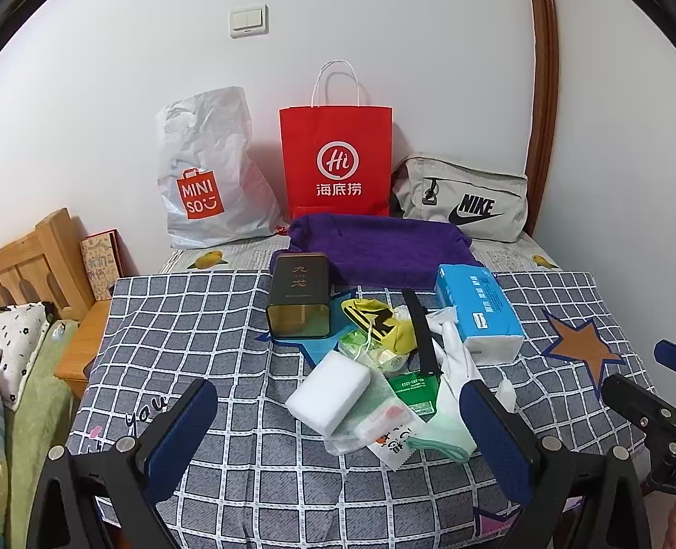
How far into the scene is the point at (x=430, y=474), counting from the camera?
9 inches.

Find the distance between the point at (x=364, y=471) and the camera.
9 inches from the camera.

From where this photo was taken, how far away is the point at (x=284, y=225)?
Somewhere near 26 inches.

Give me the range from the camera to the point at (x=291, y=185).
I'd estimate 24 inches.

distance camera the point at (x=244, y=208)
Close to 22 inches.

